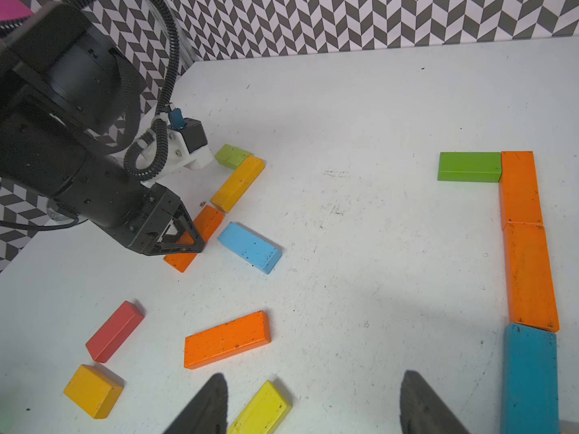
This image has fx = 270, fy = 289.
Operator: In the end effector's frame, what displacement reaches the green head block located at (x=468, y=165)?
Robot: right by 179 millimeters, up by 17 millimeters, forward by 231 millimeters
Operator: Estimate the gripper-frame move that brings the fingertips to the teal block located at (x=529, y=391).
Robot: right by 155 millimeters, down by 86 millimeters, forward by 60 millimeters
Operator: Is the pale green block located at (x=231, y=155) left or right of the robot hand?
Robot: left
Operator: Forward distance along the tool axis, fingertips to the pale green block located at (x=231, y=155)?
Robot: 374 millimeters
